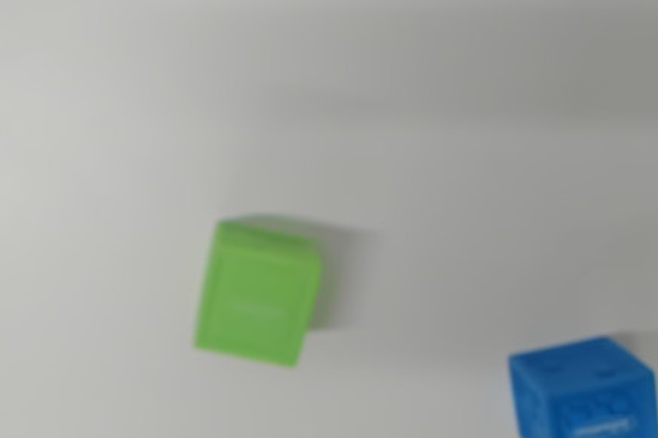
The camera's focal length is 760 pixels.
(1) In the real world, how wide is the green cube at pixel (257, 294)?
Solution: Side to side, the width of the green cube at pixel (257, 294) is about 5.6 centimeters.
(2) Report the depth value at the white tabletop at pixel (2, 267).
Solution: Along the camera's viewing axis, the white tabletop is 42.5 centimeters out.
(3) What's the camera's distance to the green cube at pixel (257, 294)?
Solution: The green cube at pixel (257, 294) has a depth from the camera of 37.1 centimeters.
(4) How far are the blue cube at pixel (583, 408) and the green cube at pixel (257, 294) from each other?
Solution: From the blue cube at pixel (583, 408) to the green cube at pixel (257, 294) it is 17.4 centimeters.
